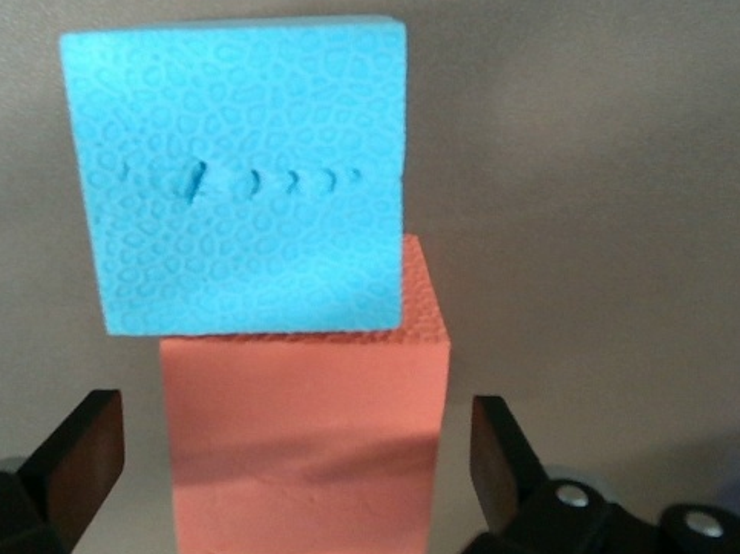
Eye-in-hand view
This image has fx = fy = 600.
the light blue block seen at (x=241, y=144) relative to the jaws, all three axes please
Use millimeters.
left 6 mm, up 77 mm, back 52 mm
What lateral offset separates the pink block seen at (x=305, y=435) from the gripper's fingertips (millimeters)?
right 4 mm
What's the camera depth reading for the pink block seen at (x=305, y=435) (millimeters)?
129 mm
